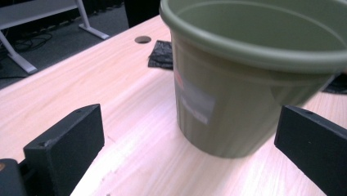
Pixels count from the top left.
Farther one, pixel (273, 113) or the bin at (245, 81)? I think pixel (273, 113).
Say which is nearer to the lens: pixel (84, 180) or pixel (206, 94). Pixel (206, 94) sits closer.
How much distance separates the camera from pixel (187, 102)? About 22.9 centimeters.
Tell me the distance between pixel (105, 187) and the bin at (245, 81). Estimated: 22.6 centimeters.
